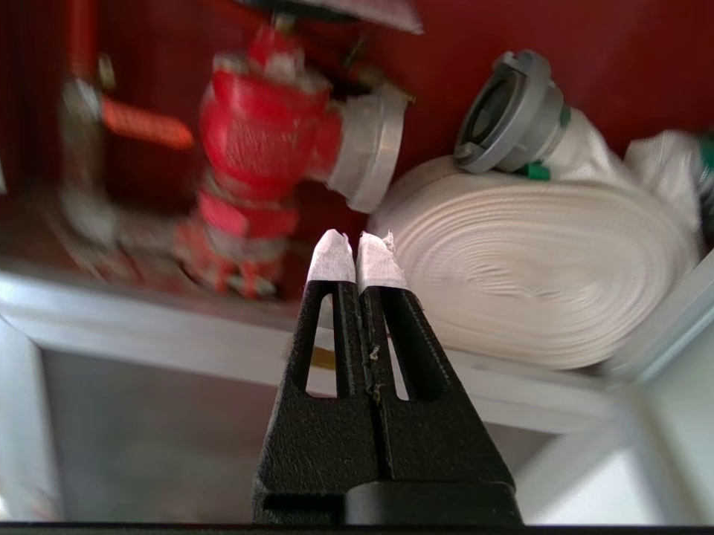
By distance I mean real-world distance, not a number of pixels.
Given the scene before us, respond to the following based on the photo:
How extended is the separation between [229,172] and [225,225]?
0.053m

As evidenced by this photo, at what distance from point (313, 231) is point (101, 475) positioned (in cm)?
40.6

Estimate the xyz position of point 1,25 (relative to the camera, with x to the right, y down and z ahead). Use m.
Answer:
(-0.267, -0.183, 0.336)

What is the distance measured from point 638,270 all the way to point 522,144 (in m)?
0.171

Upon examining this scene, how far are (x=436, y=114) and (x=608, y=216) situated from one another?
0.183m

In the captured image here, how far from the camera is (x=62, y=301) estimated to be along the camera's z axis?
0.400 meters

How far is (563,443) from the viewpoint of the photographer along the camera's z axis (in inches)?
22.55

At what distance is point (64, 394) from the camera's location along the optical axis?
0.473 metres

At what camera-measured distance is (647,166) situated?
474 mm

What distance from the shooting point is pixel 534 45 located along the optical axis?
1.486 ft

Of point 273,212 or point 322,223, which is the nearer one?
point 273,212

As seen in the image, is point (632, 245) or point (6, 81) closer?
point (6, 81)

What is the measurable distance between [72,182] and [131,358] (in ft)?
0.568

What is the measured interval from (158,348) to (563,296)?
1.291ft

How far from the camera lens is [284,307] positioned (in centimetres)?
46.2

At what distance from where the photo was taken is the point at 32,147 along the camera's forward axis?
0.420 metres

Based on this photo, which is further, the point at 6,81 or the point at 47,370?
the point at 47,370

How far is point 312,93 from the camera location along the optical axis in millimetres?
370

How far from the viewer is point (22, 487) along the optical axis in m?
0.573

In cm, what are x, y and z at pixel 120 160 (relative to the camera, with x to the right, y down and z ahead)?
(-23.0, -10.4, 44.8)

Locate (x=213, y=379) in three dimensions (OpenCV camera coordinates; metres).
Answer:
(-0.145, 0.113, 0.474)
